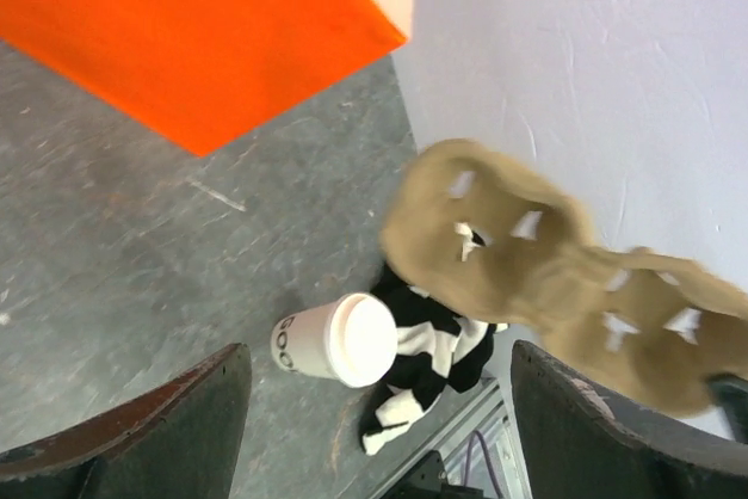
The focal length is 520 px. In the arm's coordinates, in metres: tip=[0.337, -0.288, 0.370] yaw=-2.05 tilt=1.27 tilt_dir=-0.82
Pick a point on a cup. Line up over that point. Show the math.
Cup: pixel (333, 339)
Where the gripper would land: (30, 388)
Error right in the image ≈ 0.205 m
Error up in the image ≈ 0.047 m
Image right, in the arm's axes = (cos(yaw), sin(yaw)) = (cos(-2.05), sin(-2.05)) = (-0.461, -0.887)
Image up, in the arm's axes = (-sin(yaw), cos(yaw)) = (0.887, -0.461)
Move = error right * image right + error up * image up = 0.205 * (-0.461, -0.887) + 0.047 * (0.887, -0.461) = (-0.053, -0.204) m
Goal = tip + move = (0.337, -0.288) + (-0.053, -0.204) = (0.284, -0.492) m
Distance to move = sqrt((-0.053)^2 + (-0.204)^2) = 0.211 m
Lined up to begin with (within 0.02 m)? 0.211 >= 0.02, so no
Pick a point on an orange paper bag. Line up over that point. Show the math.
Orange paper bag: pixel (203, 63)
Where the gripper would land: (30, 388)
Error right in the image ≈ 0.049 m
Error up in the image ≈ 0.240 m
Image right, in the arm's axes = (cos(yaw), sin(yaw)) = (cos(-2.05), sin(-2.05)) = (-0.461, -0.887)
Image up, in the arm's axes = (-sin(yaw), cos(yaw)) = (0.887, -0.461)
Move = error right * image right + error up * image up = 0.049 * (-0.461, -0.887) + 0.240 * (0.887, -0.461) = (0.190, -0.154) m
Goal = tip + move = (0.337, -0.288) + (0.190, -0.154) = (0.527, -0.442) m
Distance to move = sqrt(0.190^2 + (-0.154)^2) = 0.245 m
Lined up to begin with (within 0.02 m)? 0.245 >= 0.02, so no
